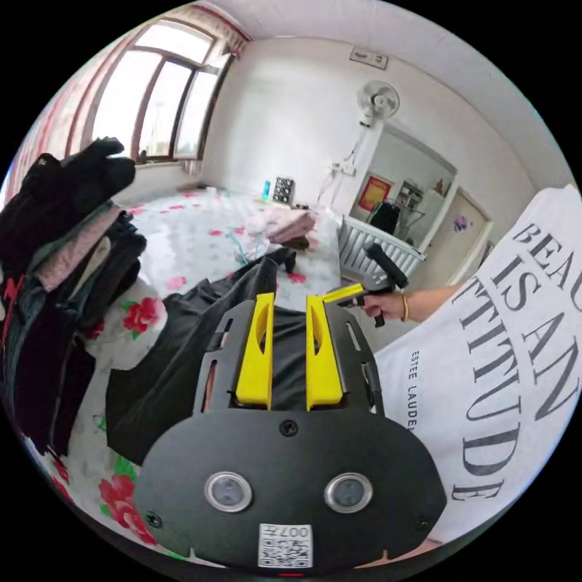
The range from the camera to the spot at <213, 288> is 53.3 cm.
